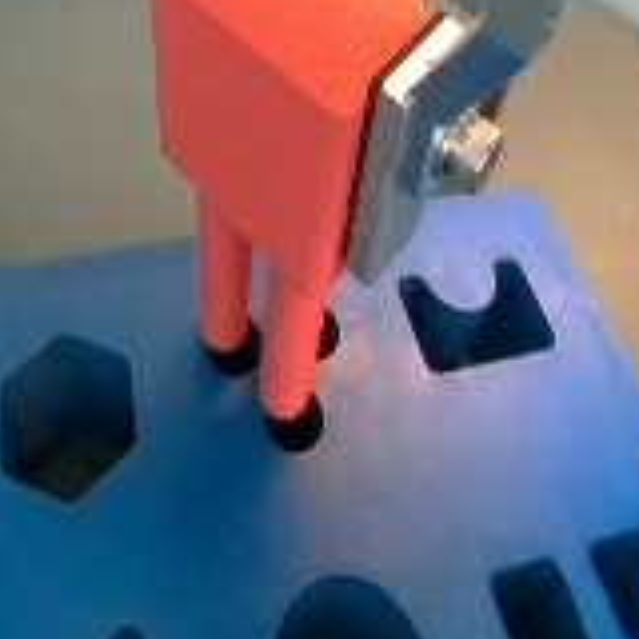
Distance, the spot at pixel (173, 481) to the spot at pixel (221, 329) (centimetres)? Just the number.
4
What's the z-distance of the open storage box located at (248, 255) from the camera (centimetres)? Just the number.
can't see any open storage box
Give me the depth of the blue board located at (181, 617). Measure in centimetres. Just the number.
16
